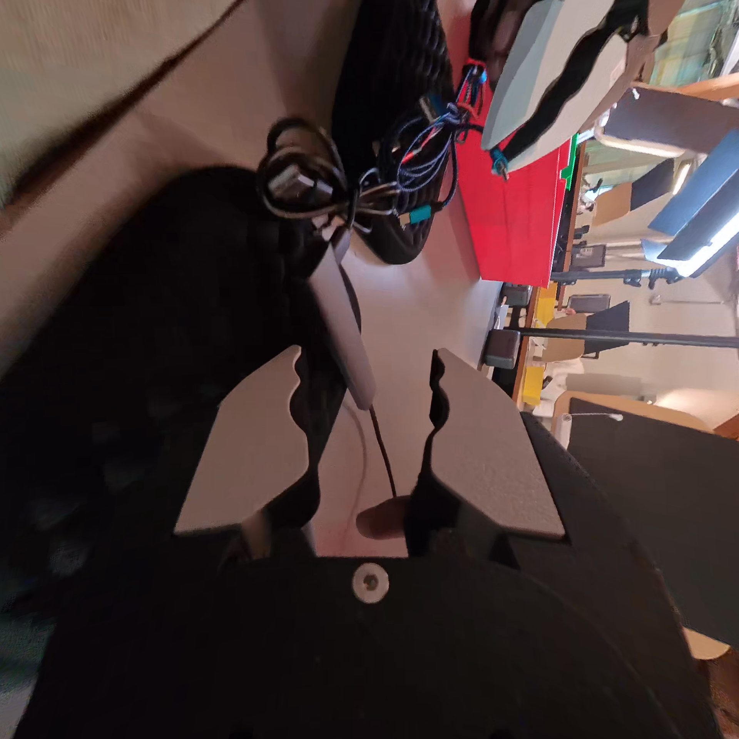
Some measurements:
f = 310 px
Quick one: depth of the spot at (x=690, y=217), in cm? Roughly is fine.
80 cm

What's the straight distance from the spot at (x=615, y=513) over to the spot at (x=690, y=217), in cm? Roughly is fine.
115 cm

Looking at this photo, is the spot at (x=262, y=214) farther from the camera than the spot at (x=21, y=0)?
yes

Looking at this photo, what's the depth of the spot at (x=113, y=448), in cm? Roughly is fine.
9 cm

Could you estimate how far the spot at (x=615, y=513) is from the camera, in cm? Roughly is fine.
7 cm

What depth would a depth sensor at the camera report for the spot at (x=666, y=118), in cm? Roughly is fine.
89 cm

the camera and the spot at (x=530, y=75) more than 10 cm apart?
yes

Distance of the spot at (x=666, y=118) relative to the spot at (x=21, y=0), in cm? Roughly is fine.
139 cm

